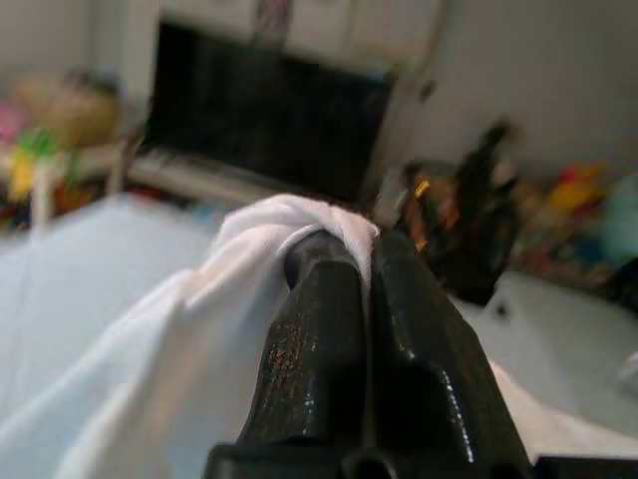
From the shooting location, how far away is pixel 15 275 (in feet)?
1.60

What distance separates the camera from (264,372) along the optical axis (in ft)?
0.22

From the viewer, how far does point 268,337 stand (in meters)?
0.07

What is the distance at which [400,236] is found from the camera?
8.9 centimetres

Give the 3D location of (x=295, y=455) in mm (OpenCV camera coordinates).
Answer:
(-4, 35, 63)

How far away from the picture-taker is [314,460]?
64 mm

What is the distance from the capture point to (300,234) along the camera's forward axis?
100 mm

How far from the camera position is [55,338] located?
0.41 metres

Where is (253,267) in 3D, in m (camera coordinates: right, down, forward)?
(-0.016, 0.008, 0.100)

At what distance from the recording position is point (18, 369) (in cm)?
37.0

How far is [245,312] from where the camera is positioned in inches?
3.87
